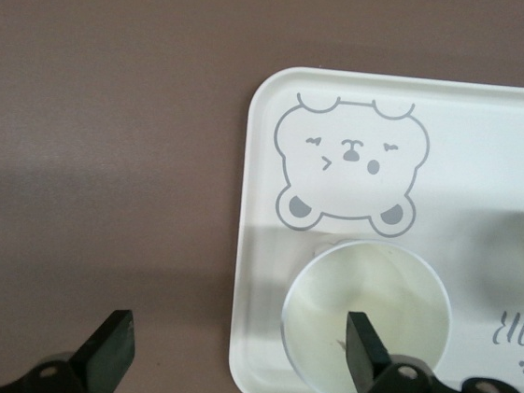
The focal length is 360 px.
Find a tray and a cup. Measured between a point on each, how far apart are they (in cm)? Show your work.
Tray: at (453, 183), depth ≈ 24.2 cm
Cup: at (375, 278), depth ≈ 23.7 cm
Gap in the image plane ≈ 8.3 cm
Depth gap = 24.2 - 23.7 = 0.5 cm
Straight-line distance = √(gap in the image plane² + depth gap²) = √(8.3² + 0.5²) = 8.3 cm
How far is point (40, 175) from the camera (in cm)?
24.2
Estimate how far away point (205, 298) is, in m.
0.246
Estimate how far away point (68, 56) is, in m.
0.239
